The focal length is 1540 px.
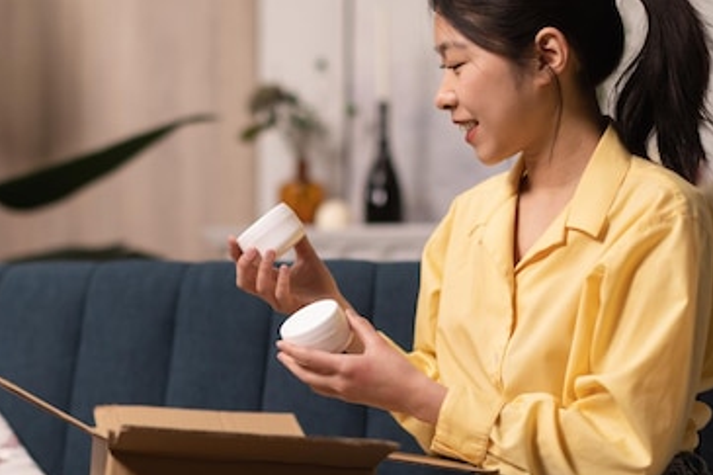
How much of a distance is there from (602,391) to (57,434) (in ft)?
2.97

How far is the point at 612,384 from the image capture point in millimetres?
1474

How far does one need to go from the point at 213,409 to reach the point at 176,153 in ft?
7.55

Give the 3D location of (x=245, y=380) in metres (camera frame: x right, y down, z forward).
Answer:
(-0.15, 0.19, 2.08)

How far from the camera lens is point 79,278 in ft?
7.24

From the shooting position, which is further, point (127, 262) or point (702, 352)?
point (127, 262)

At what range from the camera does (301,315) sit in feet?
5.08

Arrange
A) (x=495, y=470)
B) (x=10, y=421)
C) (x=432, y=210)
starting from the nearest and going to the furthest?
(x=495, y=470)
(x=10, y=421)
(x=432, y=210)

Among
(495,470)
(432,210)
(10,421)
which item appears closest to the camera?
(495,470)

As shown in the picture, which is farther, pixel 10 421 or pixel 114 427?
pixel 10 421

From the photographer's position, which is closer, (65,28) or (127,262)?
(127,262)

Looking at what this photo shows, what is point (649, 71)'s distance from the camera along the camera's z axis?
1692 mm

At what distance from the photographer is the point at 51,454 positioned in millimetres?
2103

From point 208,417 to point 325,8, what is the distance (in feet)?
8.34

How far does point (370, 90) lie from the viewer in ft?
13.8

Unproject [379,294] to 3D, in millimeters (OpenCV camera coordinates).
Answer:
(32, 77, 2086)

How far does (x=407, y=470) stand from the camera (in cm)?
198

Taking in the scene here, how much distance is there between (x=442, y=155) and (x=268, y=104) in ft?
1.60

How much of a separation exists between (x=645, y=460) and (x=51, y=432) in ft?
3.15

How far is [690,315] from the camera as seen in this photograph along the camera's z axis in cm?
150

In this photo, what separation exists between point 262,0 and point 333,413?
240 centimetres

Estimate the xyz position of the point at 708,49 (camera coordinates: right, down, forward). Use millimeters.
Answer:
(377, -201, 1681)

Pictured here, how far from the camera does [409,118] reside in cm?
420
